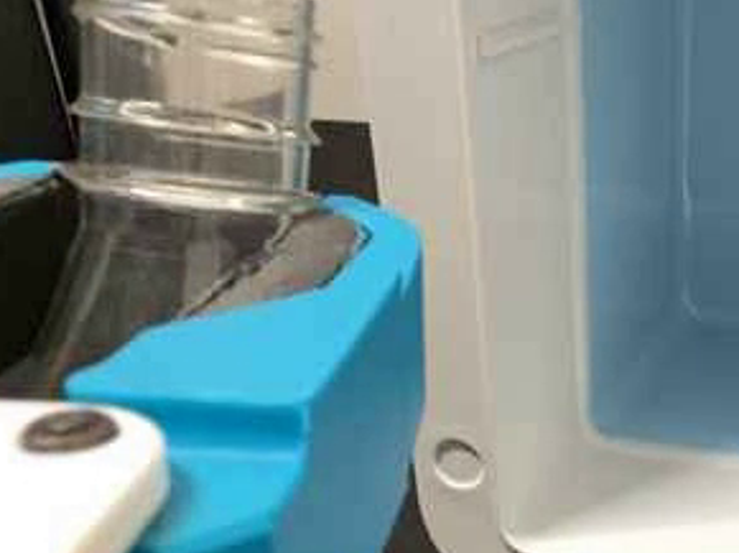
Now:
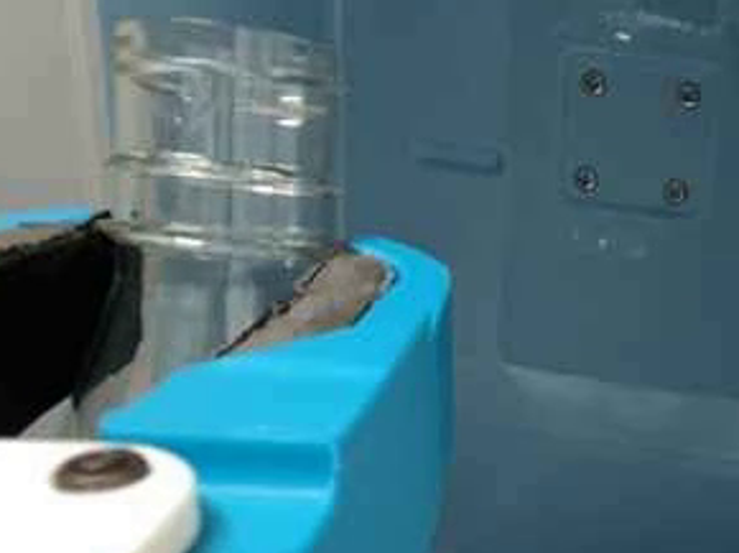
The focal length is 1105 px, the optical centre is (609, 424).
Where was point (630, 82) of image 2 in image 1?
out of view
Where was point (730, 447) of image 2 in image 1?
out of view
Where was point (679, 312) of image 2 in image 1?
out of view
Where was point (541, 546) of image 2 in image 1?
out of view
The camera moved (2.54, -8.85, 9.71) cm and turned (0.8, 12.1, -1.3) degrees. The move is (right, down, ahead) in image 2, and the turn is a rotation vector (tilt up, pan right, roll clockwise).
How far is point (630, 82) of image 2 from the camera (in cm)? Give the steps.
Match in image 1: out of view, so can't triangulate
Depth ~ 33.2 cm
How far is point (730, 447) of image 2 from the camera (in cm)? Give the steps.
Match in image 1: out of view, so can't triangulate
Depth ~ 37.5 cm
